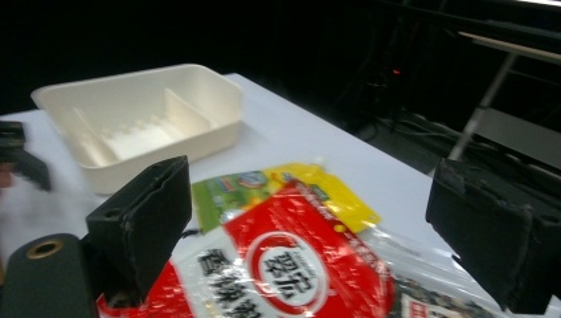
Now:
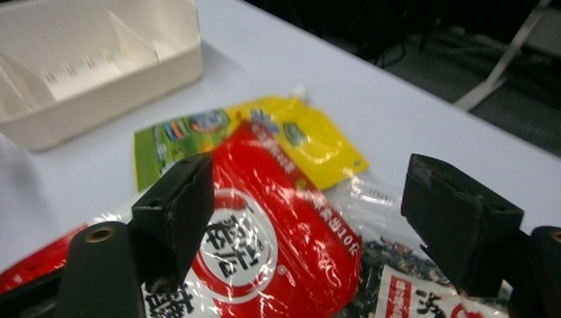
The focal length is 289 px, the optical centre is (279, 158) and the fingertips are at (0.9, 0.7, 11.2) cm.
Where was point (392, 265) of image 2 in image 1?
[408, 294]
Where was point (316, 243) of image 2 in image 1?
[356, 271]
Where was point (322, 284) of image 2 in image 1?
[365, 302]
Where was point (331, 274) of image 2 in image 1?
[371, 295]
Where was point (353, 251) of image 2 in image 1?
[387, 277]
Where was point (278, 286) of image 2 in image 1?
[330, 305]
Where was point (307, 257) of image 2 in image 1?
[350, 282]
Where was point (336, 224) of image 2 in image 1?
[368, 258]
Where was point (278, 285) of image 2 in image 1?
[330, 304]
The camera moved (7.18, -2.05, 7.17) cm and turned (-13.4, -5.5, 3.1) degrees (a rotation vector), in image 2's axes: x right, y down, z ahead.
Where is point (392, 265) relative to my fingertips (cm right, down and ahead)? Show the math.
Match in image 1: (408, 294)
Lens distortion: small
Without the rotation = (408, 294) rotated by (13.4, 5.5, -3.1) degrees = (437, 215)
Parallax in y = 215 - 265 = -50 px
Pixels from centre = 215 - 158 = 57 px
Depth = (focal length * move down - pixels from centre * move ahead) / parallax = (289 * (-2.05) - 57 * 7.17) / (-50) = (-592.45 - 408.69) / (-50) = -1001.14 / (-50) = 20.0 cm
Right of the camera = (x - centre x) * depth / focal length = (392 - 279) * 20.0 / 289 = 7.8 cm
Down from the camera = (y - centre y) * depth / focal length = (265 - 158) * 20.0 / 289 = 7.4 cm
From the fingertips = (right, down, depth) - fingertips = (7.8, 7.4, 20.0) - (0.9, 0.7, 11.2) = (6.9, 6.7, 8.8) cm
Between the fingers? no
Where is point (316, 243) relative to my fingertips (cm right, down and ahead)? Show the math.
Match in image 1: (356, 271)
Lens distortion: small
Without the rotation = (356, 271) rotated by (13.4, 5.5, -3.1) degrees = (385, 196)
Parallax in x = 385 - 316 = 69 px
Pixels from centre = 385 - 279 = 106 px
Depth = (focal length * move right - pixels from centre * move ahead) / parallax = (289 * 7.18 - 106 * 7.17) / 69 = (2075.02 - 760.02) / 69 = 1315 / 69 = 19.1 cm
Right of the camera = (x - centre x) * depth / focal length = (316 - 279) * 19.1 / 289 = 2.4 cm
Down from the camera = (y - centre y) * depth / focal length = (243 - 158) * 19.1 / 289 = 5.6 cm
From the fingertips = (right, down, depth) - fingertips = (2.4, 5.6, 19.1) - (0.9, 0.7, 11.2) = (1.5, 4.9, 7.9) cm
Between the fingers? no
